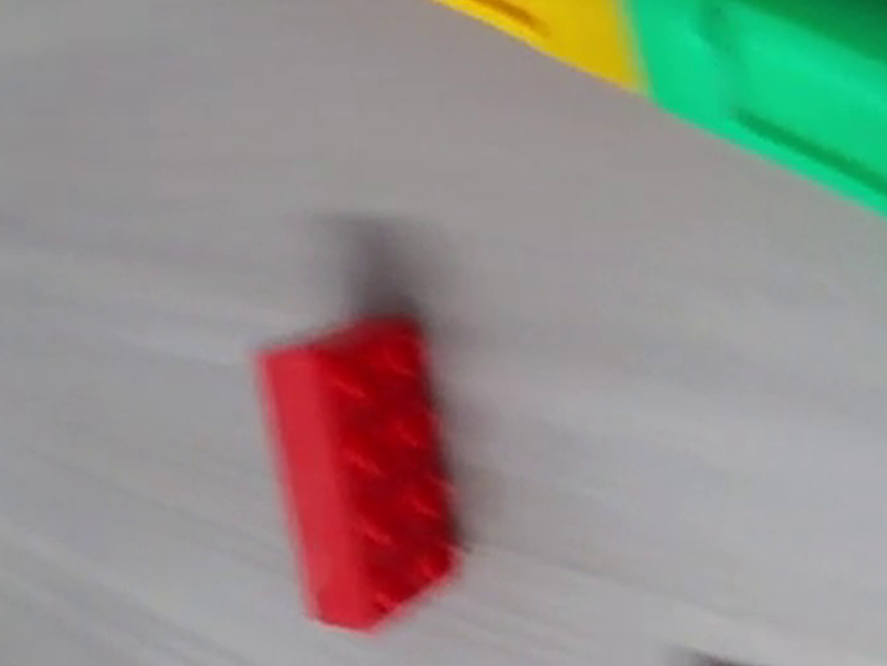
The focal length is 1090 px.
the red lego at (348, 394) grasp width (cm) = 4
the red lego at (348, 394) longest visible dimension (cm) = 6
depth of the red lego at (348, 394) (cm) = 22
